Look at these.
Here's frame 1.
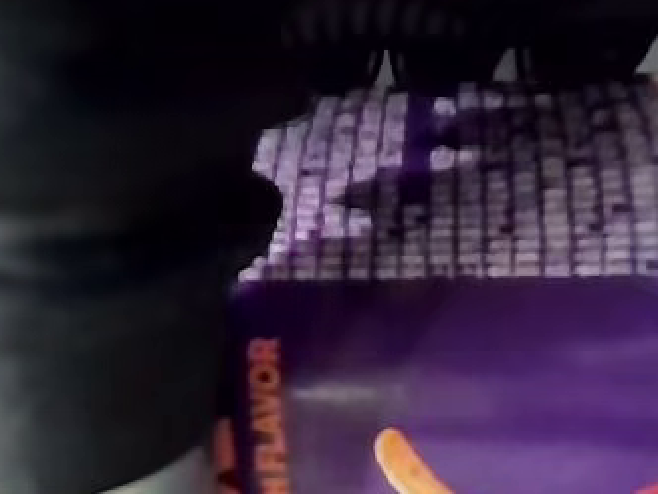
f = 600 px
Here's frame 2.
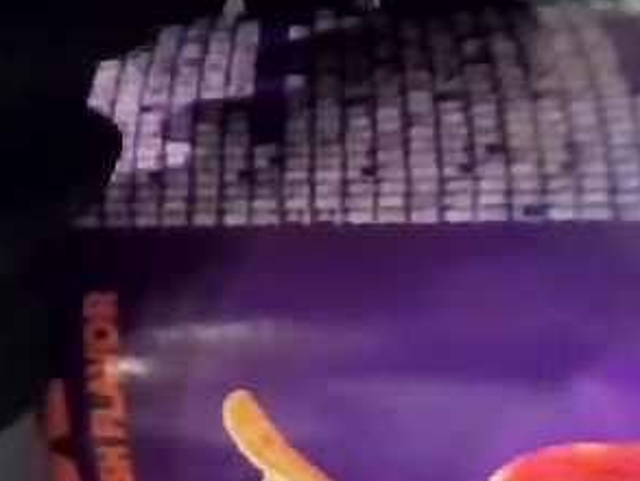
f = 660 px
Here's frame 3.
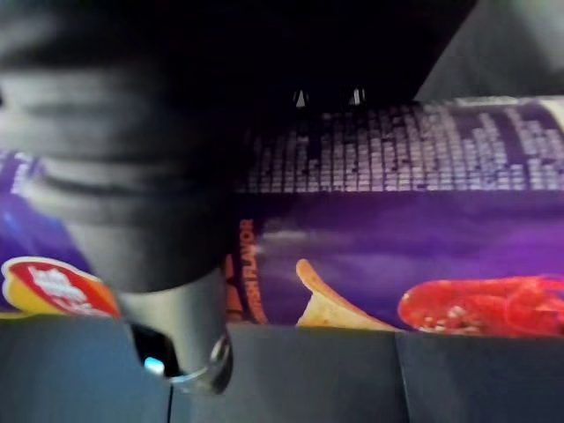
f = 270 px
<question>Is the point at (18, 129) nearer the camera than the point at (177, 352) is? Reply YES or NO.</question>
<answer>YES</answer>
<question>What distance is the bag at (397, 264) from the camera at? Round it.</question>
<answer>7 cm</answer>
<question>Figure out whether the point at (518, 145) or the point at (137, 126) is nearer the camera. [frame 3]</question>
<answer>the point at (137, 126)</answer>
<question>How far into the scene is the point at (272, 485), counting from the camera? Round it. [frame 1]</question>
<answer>7 cm</answer>
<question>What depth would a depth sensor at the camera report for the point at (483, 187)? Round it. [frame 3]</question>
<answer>6 cm</answer>
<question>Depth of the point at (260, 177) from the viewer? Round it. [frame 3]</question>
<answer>7 cm</answer>
